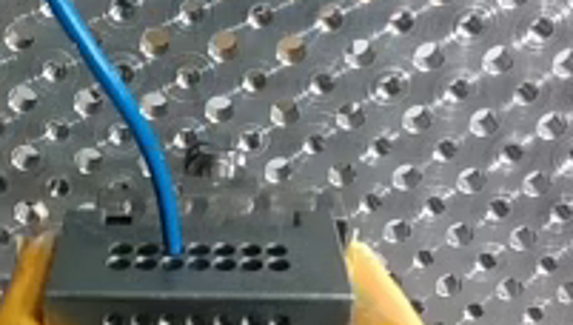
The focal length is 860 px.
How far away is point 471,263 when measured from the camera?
0.296 metres

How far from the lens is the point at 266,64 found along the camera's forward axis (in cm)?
25.6

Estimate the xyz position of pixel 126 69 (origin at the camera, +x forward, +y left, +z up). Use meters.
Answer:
(0.255, 0.048, 0.028)

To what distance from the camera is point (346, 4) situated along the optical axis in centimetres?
25.0

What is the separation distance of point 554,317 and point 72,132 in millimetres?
175

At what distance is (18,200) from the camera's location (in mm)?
272

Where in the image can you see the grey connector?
(198, 283)

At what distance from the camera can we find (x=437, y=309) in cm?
30.4

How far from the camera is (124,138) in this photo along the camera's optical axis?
0.871 ft

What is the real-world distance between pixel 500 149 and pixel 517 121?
0.034 feet

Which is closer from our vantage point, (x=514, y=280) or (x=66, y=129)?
(x=66, y=129)

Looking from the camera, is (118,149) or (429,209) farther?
(429,209)

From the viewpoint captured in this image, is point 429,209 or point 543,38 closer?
point 543,38

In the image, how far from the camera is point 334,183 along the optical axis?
0.912 feet

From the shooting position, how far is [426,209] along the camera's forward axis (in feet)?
0.938

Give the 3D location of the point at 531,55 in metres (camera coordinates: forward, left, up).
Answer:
(0.262, -0.071, 0.031)

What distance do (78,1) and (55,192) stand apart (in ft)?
0.215

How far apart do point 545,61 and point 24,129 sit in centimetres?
15.8
